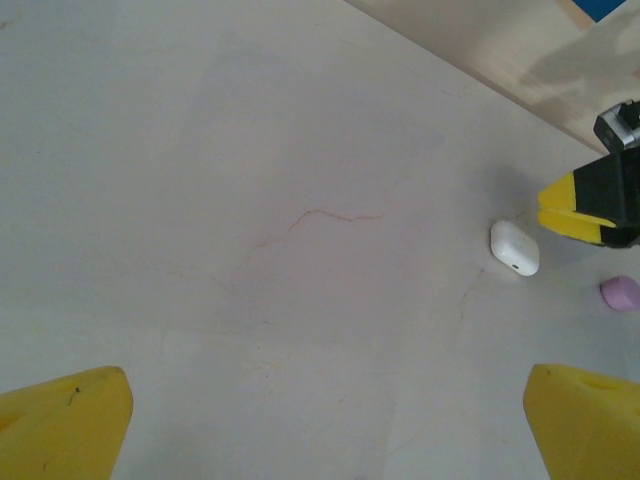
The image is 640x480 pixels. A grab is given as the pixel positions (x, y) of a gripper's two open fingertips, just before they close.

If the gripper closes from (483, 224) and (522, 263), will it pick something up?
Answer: No

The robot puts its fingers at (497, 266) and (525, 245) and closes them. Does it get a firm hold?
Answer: Yes

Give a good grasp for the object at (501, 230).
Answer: [[500, 215], [516, 284]]

